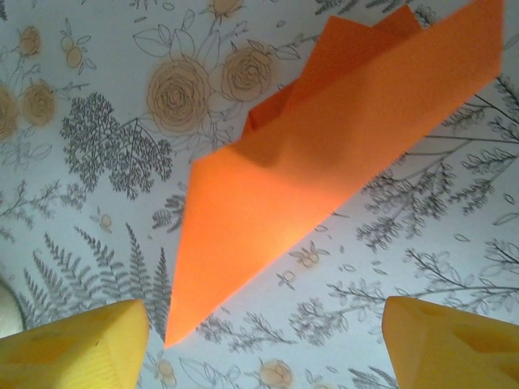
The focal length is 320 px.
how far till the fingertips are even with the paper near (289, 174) Around 1.4 in forward.
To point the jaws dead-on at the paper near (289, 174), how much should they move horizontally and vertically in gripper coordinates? Go 0.3 in right and 1.2 in up.
